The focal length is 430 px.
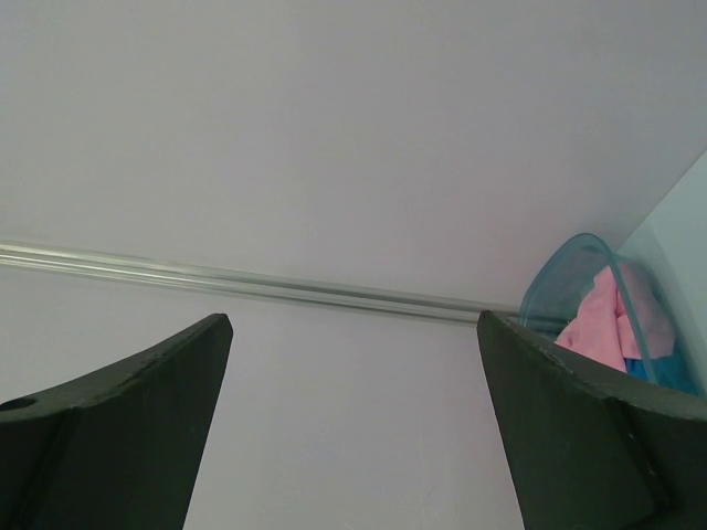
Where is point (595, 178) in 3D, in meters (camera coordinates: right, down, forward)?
(0.273, -0.103, 0.490)

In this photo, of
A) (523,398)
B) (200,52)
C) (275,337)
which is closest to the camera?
(523,398)

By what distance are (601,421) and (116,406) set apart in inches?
3.43

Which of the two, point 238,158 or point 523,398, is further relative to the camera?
point 238,158

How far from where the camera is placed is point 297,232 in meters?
0.598

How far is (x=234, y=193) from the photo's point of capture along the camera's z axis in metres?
0.550

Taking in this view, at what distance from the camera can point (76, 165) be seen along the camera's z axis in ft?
1.739

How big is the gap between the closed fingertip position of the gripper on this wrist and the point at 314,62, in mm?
338

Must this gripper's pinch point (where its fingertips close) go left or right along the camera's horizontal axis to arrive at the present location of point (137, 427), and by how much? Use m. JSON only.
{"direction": "left", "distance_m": 0.042}

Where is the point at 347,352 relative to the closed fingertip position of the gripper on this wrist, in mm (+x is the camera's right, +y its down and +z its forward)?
(-13, 109, 497)

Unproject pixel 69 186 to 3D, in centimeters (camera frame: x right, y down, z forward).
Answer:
(-37.7, -10.7, 55.9)

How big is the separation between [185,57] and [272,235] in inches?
9.97

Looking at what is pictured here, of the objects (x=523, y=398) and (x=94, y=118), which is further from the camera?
(x=94, y=118)

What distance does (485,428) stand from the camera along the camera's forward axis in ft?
1.965

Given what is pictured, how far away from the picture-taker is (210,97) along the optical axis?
44.5 cm

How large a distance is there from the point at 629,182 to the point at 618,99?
0.382 feet

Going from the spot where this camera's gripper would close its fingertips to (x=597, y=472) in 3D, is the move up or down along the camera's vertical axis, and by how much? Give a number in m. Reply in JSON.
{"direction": "down", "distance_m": 0.019}

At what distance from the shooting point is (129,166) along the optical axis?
525 millimetres

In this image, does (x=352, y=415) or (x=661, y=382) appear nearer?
(x=661, y=382)

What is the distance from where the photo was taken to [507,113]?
435 mm

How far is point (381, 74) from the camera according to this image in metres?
0.413

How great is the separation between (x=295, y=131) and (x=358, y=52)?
112 millimetres

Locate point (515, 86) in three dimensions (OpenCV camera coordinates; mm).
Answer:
(152, -175, 412)

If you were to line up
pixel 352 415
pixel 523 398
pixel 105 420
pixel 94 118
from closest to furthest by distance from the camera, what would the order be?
pixel 105 420 → pixel 523 398 → pixel 94 118 → pixel 352 415

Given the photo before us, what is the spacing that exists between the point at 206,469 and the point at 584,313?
517mm

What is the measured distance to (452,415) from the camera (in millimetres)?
606

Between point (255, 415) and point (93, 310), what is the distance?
305mm
